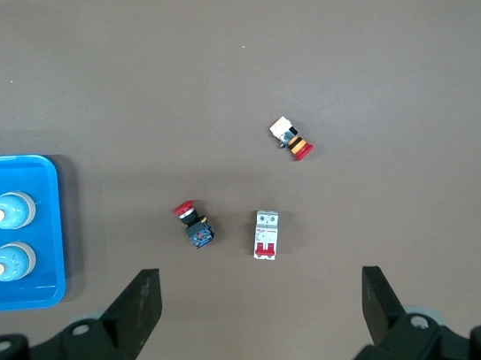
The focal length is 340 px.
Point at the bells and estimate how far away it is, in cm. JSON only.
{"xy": [12, 210], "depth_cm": 55.3}
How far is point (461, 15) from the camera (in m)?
0.606
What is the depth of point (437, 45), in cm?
60.7
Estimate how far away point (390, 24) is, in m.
0.603
